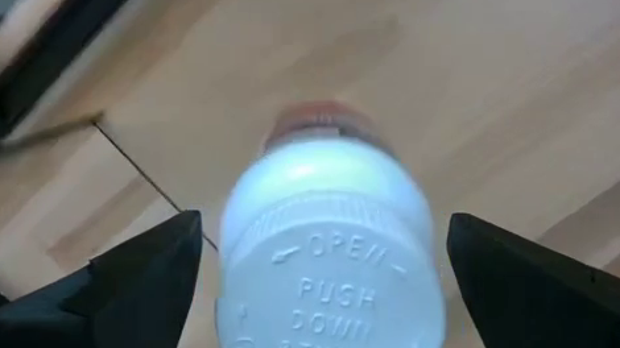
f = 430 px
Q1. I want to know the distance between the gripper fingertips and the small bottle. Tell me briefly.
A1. Around 2.3 cm, I'd say.

